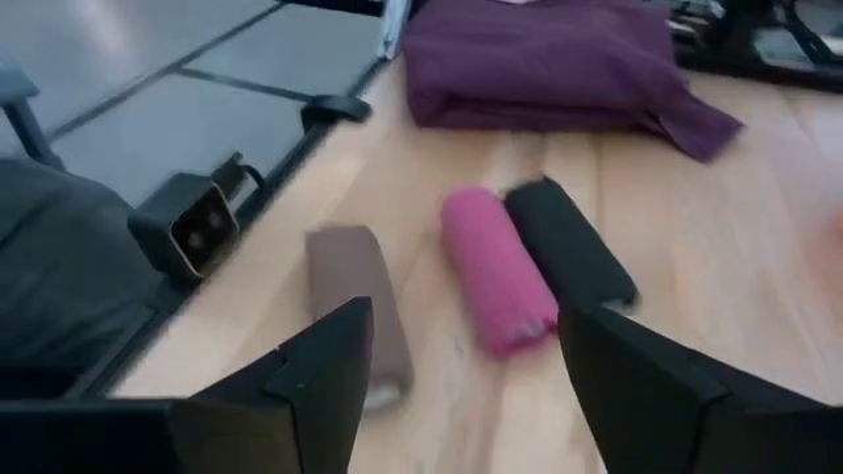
Query: left or right: which way does the tan roll seen at (349, 270) go to reach the black roll seen at (567, 244)?
Result: Right.
Query: Tell me if the gripper is on the right or left side of the pink roll seen at (497, 269) as shown in the photo.
Result: Left.
Query: Picture the gripper moving 200 millimetres forward the way it points: would its fingertips end up past the pink roll seen at (497, 269)?
Result: Yes.
